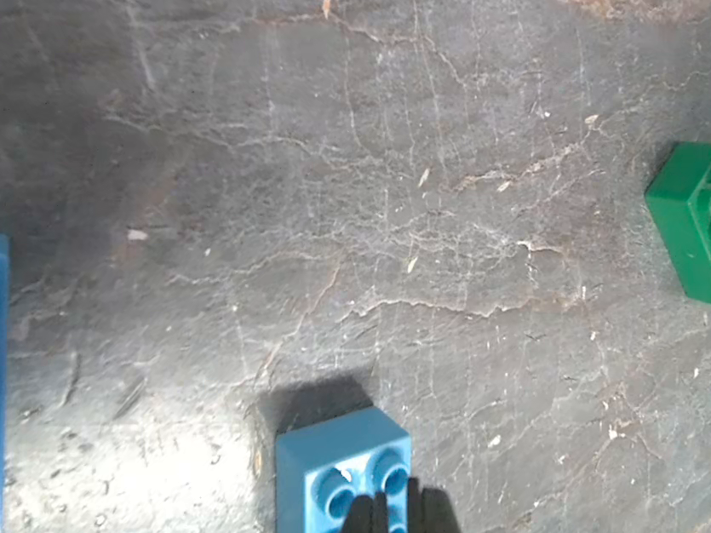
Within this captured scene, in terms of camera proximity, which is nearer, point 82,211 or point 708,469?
point 82,211

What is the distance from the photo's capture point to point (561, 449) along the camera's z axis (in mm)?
225

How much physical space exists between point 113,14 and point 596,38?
157mm

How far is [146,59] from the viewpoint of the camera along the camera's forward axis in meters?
0.12

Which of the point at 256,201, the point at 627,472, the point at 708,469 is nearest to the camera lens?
the point at 256,201

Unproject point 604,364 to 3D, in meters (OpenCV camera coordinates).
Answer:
(0.102, 0.036, 0.230)

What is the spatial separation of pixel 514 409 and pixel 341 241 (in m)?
0.10

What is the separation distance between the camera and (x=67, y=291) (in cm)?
12.5

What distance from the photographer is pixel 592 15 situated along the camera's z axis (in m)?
0.19

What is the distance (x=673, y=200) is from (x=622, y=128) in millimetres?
35

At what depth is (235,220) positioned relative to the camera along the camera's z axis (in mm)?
140

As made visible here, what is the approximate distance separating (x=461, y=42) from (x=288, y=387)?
0.10 m

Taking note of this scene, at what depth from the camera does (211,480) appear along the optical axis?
5.97 inches

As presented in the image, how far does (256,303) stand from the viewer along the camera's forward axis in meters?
0.15

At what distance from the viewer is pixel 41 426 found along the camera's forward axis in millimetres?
129

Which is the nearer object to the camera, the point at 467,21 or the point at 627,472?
the point at 467,21

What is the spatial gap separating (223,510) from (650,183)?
190mm

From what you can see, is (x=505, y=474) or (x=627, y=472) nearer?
(x=505, y=474)

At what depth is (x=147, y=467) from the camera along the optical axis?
0.14 meters

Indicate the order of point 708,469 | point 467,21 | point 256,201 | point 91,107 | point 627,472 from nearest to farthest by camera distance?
1. point 91,107
2. point 256,201
3. point 467,21
4. point 627,472
5. point 708,469

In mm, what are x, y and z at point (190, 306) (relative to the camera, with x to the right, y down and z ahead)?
(-39, 8, 139)

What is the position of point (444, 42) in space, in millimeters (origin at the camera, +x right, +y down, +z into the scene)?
(26, -61, 160)

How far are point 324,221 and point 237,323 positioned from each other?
0.107 feet
